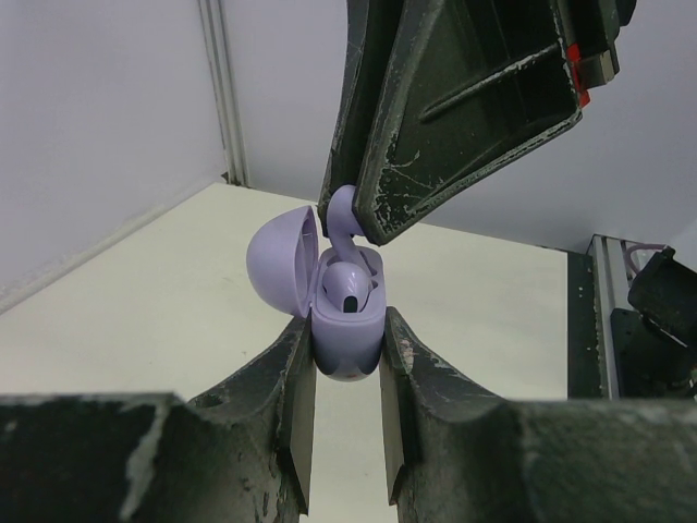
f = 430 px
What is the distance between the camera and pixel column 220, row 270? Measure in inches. It's 25.3 in away.
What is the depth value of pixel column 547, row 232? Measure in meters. 0.764 m.
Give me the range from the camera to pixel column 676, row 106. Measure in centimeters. 59.5 cm or so.
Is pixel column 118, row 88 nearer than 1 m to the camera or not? Yep
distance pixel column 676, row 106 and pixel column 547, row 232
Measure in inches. Estimated: 10.3 in.
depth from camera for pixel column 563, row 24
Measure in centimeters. It's about 12.5 cm away.
